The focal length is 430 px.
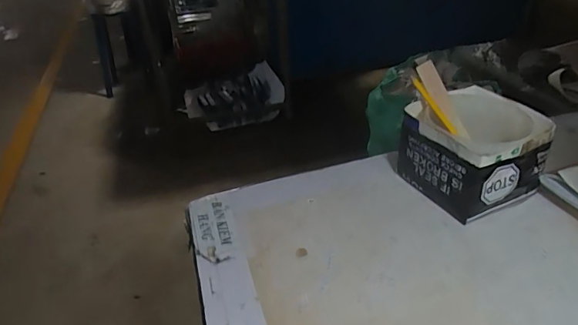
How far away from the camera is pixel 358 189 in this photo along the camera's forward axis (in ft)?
1.884

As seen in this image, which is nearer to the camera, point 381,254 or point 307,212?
point 381,254

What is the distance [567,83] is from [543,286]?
0.938 m

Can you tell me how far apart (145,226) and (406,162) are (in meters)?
1.538

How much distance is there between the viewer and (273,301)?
1.440 feet

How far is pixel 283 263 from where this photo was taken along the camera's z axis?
482 millimetres

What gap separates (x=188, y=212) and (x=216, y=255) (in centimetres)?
9.6

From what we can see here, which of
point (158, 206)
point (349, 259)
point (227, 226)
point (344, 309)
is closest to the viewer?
point (344, 309)

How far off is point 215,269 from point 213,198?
0.116 meters

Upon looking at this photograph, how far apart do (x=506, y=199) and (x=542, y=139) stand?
80mm

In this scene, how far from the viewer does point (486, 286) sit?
44.4 centimetres

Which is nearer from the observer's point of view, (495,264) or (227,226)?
(495,264)

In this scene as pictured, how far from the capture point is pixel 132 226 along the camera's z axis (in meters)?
1.910

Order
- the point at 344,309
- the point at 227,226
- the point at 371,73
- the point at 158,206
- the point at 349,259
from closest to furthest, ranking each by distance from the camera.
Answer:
the point at 344,309 → the point at 349,259 → the point at 227,226 → the point at 158,206 → the point at 371,73

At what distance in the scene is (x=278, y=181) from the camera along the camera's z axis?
604 millimetres

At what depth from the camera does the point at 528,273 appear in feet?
1.494

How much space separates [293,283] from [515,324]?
21.7 cm

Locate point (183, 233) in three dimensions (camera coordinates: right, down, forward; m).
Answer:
(-0.443, 0.298, 1.802)

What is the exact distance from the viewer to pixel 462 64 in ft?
4.307

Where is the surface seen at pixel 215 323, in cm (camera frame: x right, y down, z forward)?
(-7.2, 15.8, 42.3)

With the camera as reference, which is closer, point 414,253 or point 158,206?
point 414,253

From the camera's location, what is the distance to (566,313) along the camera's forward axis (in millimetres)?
414

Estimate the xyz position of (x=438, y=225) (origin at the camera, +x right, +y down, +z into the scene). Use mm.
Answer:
(179, 75, 517)
